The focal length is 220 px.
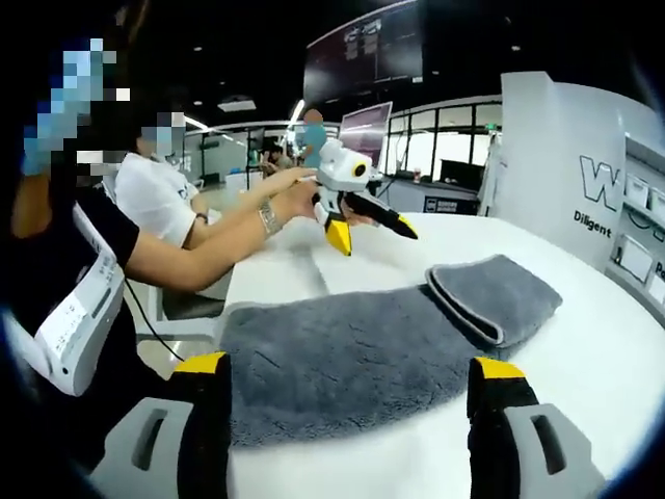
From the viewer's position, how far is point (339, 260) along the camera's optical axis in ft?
1.26

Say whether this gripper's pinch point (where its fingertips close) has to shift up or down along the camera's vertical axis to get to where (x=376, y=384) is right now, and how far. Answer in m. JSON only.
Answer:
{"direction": "down", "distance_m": 0.046}

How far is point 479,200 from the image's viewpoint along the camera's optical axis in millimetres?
2189

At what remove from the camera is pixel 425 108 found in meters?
3.63

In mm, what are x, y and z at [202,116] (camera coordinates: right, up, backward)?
(-3674, 3676, -3886)

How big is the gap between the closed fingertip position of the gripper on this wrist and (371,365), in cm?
6.2

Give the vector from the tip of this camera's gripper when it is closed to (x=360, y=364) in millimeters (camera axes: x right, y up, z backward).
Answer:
(3, -37, -49)

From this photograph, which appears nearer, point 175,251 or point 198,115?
point 175,251

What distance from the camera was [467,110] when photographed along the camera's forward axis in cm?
275.4

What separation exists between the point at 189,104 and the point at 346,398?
5615 millimetres

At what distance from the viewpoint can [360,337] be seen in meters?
0.21

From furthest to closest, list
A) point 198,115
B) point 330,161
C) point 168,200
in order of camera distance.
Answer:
point 198,115 → point 168,200 → point 330,161

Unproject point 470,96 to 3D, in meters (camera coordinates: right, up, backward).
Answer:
(2.133, 2.758, -2.481)

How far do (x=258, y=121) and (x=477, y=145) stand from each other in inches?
209.93

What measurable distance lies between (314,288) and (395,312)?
116mm

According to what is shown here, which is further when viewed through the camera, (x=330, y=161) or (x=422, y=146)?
(x=422, y=146)

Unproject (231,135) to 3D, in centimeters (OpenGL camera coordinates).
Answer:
(-305.3, 333.5, -467.5)

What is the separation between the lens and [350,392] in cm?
14.8

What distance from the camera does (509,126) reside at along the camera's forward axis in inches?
67.34

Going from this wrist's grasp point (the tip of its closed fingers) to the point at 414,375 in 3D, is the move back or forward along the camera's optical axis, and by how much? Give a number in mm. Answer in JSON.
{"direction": "forward", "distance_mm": 35}

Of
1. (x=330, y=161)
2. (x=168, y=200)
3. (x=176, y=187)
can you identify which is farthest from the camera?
(x=176, y=187)

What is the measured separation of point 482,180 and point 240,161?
5565 mm

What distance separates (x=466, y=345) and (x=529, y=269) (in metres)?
0.39

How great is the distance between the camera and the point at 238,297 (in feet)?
0.87

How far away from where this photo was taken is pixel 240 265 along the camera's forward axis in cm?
34.7

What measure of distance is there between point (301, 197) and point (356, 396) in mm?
313
